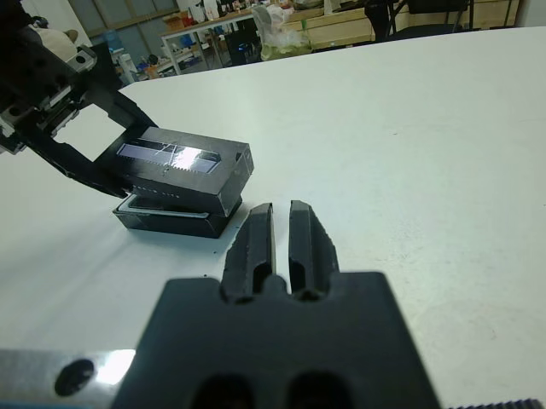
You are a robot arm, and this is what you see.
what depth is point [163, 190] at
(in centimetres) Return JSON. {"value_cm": 19.7}
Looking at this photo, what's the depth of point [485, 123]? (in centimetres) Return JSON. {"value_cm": 24.1}
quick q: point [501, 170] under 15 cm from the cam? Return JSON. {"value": false}
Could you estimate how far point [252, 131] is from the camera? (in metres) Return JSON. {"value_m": 0.349}
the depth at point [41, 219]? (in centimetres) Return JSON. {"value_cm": 29.7}
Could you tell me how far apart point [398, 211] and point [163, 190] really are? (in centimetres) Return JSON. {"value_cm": 17.9}
